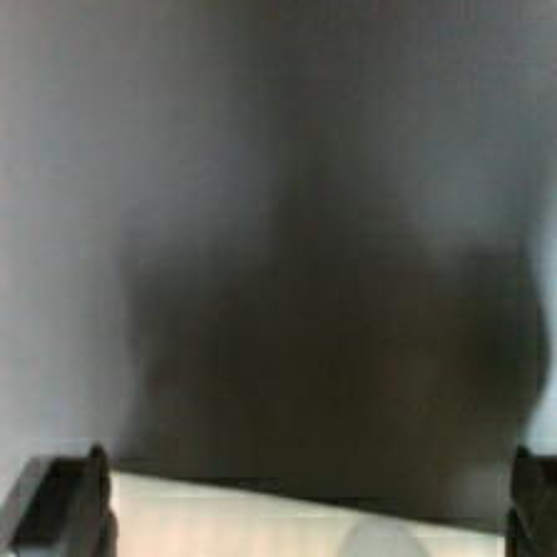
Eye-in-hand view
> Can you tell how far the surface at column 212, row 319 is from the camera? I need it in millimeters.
The depth is 81 millimeters.
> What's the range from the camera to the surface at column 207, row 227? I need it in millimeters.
That's 73 millimeters.
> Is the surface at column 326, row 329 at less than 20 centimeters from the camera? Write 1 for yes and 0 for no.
1
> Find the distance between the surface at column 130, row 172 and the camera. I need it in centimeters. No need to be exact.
Approximately 7 centimeters.
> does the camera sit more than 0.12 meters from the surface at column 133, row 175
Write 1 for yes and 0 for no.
0
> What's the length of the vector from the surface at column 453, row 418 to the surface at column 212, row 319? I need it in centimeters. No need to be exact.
About 5 centimeters.
